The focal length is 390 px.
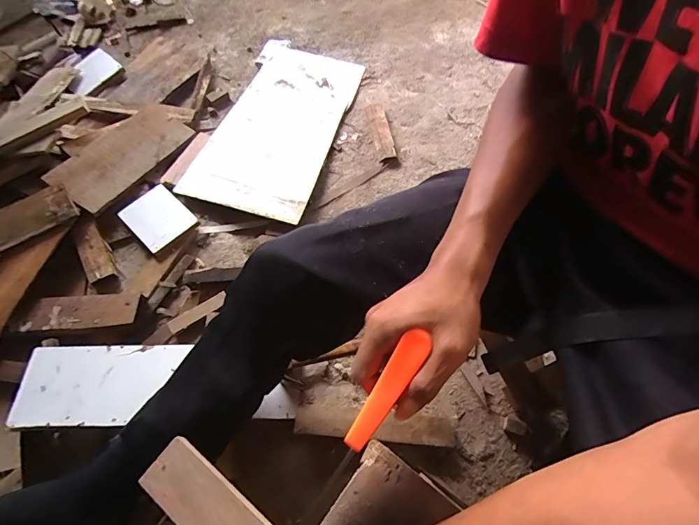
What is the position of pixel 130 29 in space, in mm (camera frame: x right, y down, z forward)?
(-657, -697, 1178)

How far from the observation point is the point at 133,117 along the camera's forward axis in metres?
0.877

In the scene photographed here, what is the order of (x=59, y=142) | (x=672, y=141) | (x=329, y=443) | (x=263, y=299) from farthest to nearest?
(x=59, y=142) → (x=329, y=443) → (x=263, y=299) → (x=672, y=141)

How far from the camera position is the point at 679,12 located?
0.669 feet

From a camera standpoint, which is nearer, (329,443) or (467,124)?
(329,443)

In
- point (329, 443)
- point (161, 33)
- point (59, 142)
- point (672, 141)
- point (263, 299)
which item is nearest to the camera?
point (672, 141)

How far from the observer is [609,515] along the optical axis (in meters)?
0.198

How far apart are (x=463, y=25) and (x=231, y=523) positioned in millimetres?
1259

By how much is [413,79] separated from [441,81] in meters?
0.073

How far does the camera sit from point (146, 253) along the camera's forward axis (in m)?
0.789

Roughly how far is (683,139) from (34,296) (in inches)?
35.32

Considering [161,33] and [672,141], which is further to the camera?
[161,33]

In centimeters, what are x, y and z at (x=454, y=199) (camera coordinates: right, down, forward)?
(11.6, -7.0, 43.5)

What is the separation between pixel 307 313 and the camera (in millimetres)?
462

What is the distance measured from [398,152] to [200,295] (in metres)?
0.521

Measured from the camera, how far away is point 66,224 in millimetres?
732

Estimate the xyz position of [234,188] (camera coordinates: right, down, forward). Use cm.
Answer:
(-24.2, -15.5, 82.7)

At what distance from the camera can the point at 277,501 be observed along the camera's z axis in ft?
1.815

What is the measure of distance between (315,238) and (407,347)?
19.4cm

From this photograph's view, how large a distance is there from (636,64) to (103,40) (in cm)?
137.6

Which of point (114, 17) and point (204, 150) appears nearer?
point (204, 150)

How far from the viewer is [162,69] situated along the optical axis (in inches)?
40.58

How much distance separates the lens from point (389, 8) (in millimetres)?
1189
